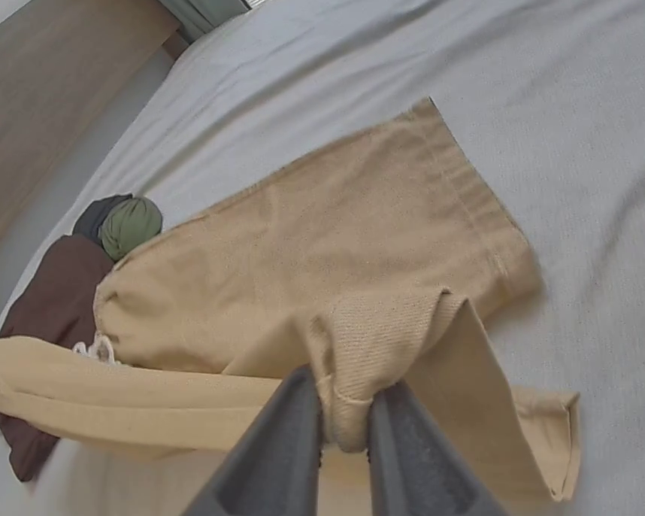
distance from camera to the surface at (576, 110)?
Depth: 25.8 centimeters.

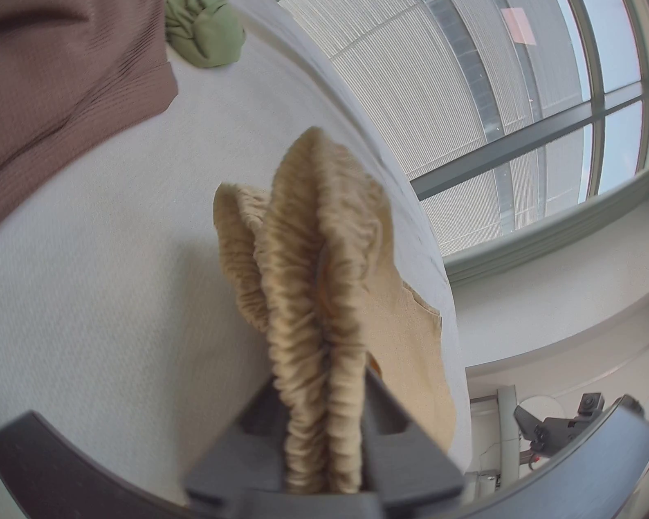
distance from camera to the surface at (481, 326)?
Depth: 155.9 centimeters.

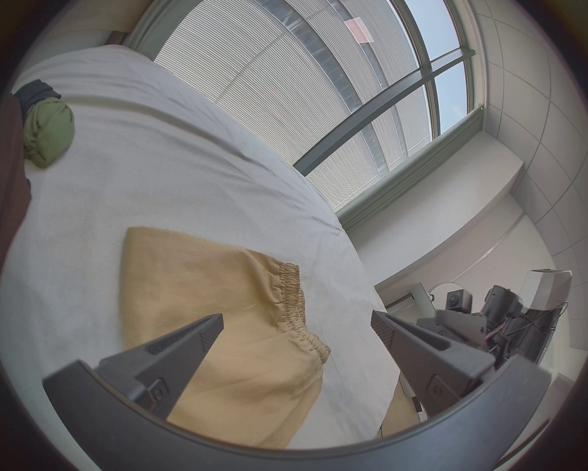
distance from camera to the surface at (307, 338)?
Depth: 20.0 centimeters.

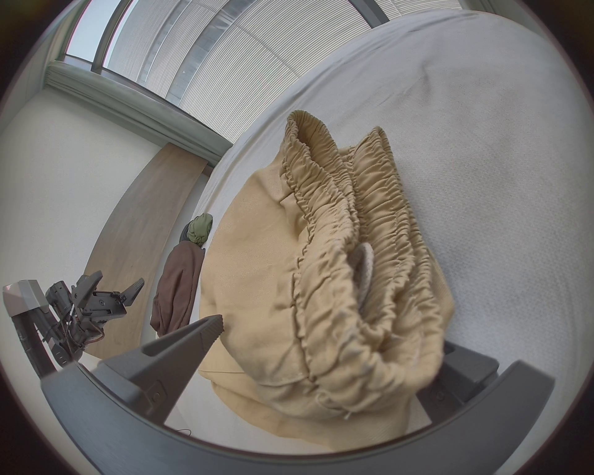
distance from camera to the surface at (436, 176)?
Depth: 7.5 centimeters.

